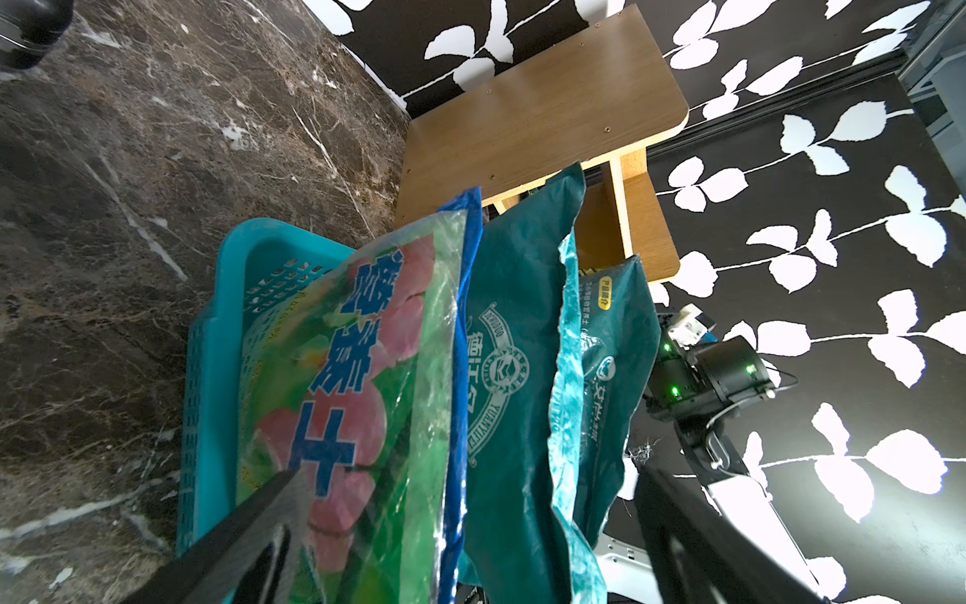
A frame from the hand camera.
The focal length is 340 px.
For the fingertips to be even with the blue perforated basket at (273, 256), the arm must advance fourteen centimetres.
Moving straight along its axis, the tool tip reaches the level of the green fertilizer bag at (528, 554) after one centimetre.
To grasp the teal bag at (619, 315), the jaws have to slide right.
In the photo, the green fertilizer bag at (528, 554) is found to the right of the gripper.
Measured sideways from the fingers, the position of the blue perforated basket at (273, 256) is thirteen centimetres left.
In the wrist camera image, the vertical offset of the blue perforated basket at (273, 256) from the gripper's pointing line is one centimetre up.
